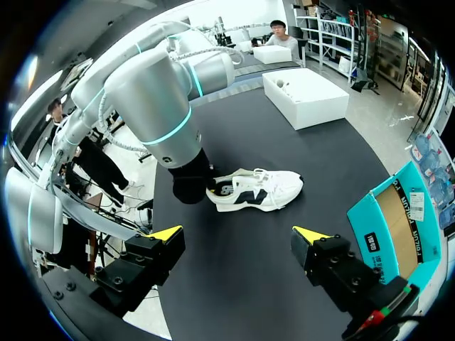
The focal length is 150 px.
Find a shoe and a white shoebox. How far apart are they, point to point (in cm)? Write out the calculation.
Shoe: pixel (259, 188), depth ≈ 39.1 cm
White shoebox: pixel (310, 101), depth ≈ 47.5 cm
Difference in the image plane ≈ 38.7 cm
Depth difference = 47.5 - 39.1 = 8.4 cm
Total distance = √(difference in the image plane² + depth difference²) = √(38.7² + 8.4²) = 39.6 cm
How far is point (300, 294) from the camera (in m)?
0.286
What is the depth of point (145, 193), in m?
1.655
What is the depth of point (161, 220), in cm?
50.6
